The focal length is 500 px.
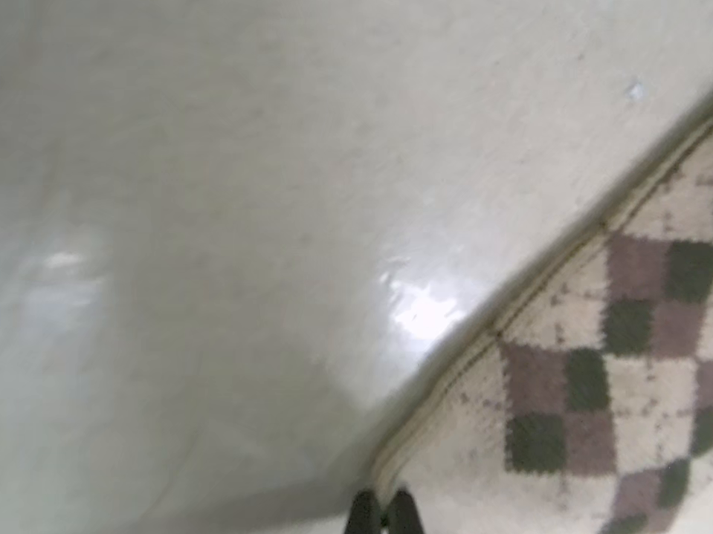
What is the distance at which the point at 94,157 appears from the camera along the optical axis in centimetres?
6.9

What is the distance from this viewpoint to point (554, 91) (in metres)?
0.076

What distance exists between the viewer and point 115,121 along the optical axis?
6.8 centimetres

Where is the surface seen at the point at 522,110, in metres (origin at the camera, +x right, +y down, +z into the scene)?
(0.027, -0.024, 0.076)

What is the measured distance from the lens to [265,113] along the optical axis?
7.1 centimetres

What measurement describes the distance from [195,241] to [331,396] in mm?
34

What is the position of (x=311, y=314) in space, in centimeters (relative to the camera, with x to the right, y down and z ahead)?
(-0.7, 0.7, 8.3)

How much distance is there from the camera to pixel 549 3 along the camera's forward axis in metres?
0.071

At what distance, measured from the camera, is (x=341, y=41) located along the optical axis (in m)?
0.069

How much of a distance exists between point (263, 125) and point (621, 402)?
0.083 metres

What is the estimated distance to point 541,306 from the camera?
0.088m

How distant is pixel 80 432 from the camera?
0.274ft

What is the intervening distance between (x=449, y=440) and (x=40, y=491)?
68mm

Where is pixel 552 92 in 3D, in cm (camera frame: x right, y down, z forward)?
(3.2, -2.6, 7.6)

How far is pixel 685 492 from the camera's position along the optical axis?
11.0cm

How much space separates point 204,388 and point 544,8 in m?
0.077

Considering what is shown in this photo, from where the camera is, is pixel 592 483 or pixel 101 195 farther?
pixel 592 483

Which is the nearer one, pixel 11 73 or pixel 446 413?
pixel 11 73

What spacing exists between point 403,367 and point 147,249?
0.046 metres

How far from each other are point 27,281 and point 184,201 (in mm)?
23

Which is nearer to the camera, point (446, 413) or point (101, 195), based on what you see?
point (101, 195)
